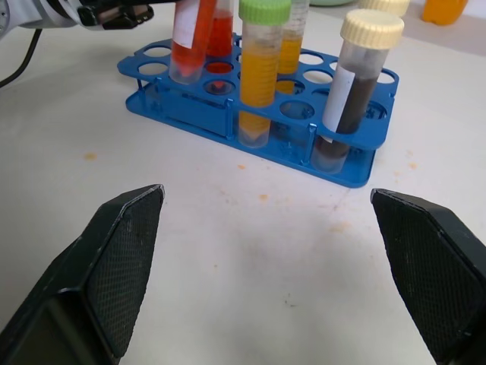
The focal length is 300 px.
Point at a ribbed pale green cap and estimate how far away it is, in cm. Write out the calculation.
Pixel: (255, 11)
Edge pixels: (239, 12), (289, 12)
Apparent size = 289 - 239 = 50 px
Physical size: about 3.4 cm
Distance from the camera = focal length * physical size / apparent size = 300 * 3.4 / 50 = 20.4 cm
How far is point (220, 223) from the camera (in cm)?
21.6
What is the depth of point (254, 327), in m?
0.167
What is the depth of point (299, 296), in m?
0.181
